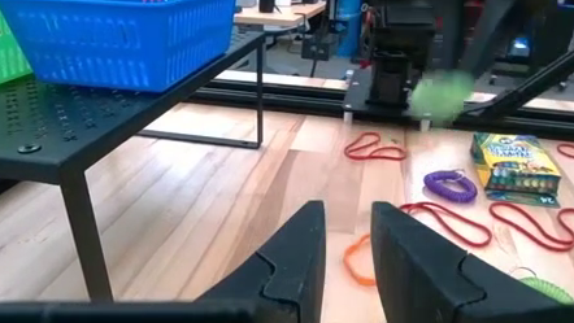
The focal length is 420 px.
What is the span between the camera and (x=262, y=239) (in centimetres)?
36.2

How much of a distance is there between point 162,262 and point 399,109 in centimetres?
38.2

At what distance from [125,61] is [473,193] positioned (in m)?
0.338

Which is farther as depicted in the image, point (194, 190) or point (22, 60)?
point (194, 190)

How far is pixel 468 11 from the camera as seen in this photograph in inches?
10.03

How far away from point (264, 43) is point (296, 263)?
421 millimetres

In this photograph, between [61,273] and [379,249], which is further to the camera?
[61,273]

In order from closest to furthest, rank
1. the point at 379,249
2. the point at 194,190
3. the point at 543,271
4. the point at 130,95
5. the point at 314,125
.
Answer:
the point at 379,249, the point at 130,95, the point at 543,271, the point at 194,190, the point at 314,125

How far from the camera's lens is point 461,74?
0.248 meters

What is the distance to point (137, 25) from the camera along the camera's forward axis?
241mm

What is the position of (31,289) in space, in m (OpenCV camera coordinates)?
(-0.181, 0.091, 0.310)

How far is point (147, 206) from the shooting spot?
1.326 feet

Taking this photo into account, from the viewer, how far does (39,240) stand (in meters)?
0.359

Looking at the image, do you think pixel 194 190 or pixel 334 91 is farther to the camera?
pixel 334 91

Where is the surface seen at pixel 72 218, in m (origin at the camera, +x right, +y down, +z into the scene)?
(-0.102, 0.027, 0.205)

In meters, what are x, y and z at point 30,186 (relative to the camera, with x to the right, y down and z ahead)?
(-0.258, 0.025, 0.437)

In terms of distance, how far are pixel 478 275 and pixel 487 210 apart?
0.372 metres

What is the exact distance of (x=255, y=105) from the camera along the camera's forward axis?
2.081ft

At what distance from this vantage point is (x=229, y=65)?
1.210ft

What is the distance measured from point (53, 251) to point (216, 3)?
23.4cm

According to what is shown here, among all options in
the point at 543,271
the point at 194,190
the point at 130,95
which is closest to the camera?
the point at 130,95

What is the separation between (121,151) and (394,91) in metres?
0.362

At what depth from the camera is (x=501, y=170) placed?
0.422 meters
